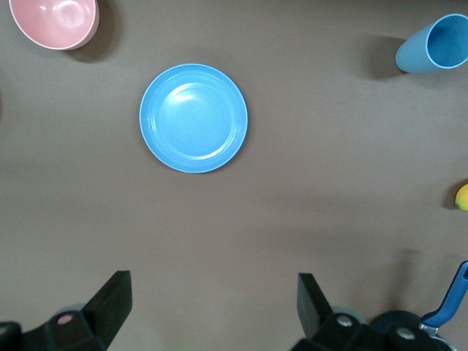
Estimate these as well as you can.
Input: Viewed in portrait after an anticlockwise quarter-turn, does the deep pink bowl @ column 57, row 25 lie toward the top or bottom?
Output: Bottom
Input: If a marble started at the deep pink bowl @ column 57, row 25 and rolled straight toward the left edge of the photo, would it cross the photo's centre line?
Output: No
